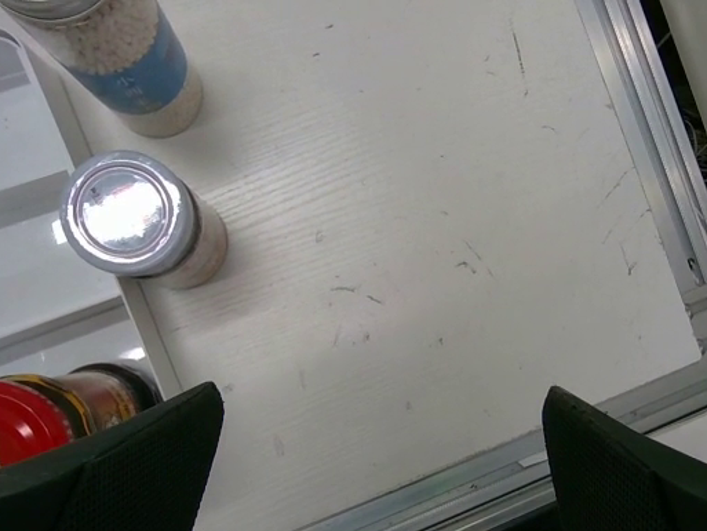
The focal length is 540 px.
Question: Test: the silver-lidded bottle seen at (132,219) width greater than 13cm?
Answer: no

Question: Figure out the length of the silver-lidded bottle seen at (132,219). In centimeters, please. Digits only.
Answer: 9.9

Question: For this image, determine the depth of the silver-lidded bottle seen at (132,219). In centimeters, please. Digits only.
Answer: 26.5

